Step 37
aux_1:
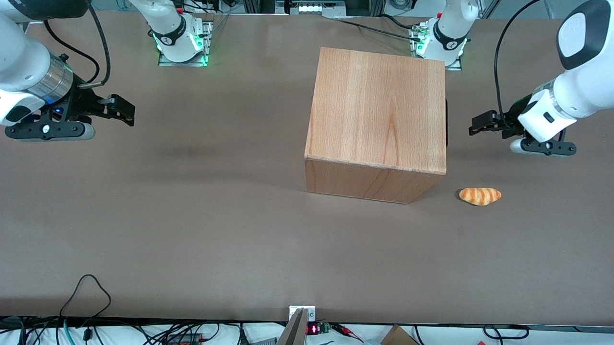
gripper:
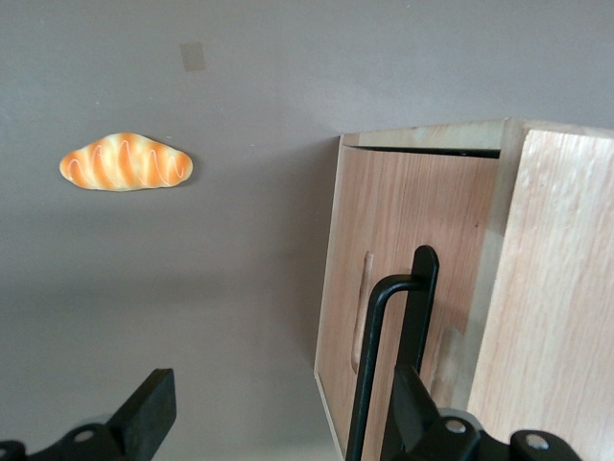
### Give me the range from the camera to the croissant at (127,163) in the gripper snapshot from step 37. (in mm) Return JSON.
{"answer_mm": 399}

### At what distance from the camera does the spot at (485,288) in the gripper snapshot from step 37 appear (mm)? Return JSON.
{"answer_mm": 175}

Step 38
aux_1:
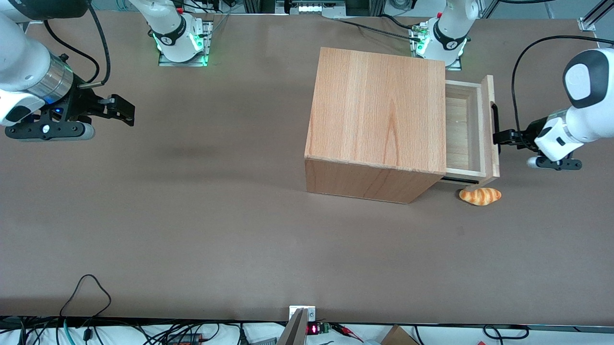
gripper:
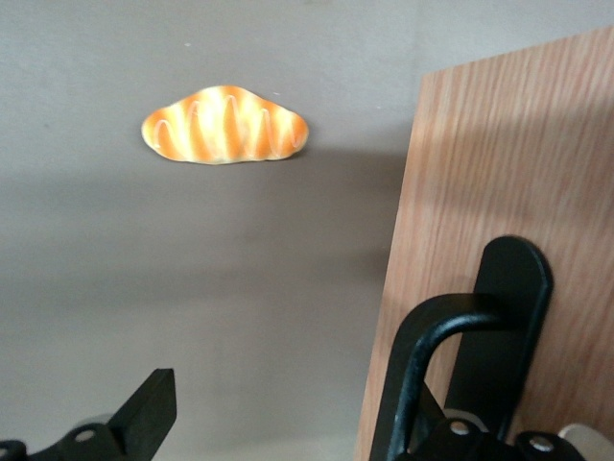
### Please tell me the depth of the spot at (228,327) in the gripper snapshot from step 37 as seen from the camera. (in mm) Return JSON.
{"answer_mm": 501}

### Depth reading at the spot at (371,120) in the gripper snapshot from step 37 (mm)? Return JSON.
{"answer_mm": 470}

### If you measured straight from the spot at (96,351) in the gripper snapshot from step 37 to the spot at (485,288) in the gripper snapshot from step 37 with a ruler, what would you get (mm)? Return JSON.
{"answer_mm": 487}

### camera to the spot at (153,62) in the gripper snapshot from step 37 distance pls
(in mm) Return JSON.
{"answer_mm": 413}

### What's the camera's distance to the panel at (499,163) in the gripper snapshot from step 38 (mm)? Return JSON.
{"answer_mm": 143}

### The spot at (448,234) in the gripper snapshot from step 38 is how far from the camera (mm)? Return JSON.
{"answer_mm": 166}

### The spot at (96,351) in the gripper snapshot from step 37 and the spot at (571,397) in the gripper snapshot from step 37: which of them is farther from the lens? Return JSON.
{"answer": "spot at (96,351) in the gripper snapshot from step 37"}

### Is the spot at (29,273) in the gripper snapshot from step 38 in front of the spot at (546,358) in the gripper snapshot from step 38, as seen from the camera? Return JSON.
{"answer": false}

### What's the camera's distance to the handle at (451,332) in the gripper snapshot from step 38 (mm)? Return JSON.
{"answer_mm": 126}

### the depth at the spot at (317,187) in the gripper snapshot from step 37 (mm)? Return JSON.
{"answer_mm": 479}

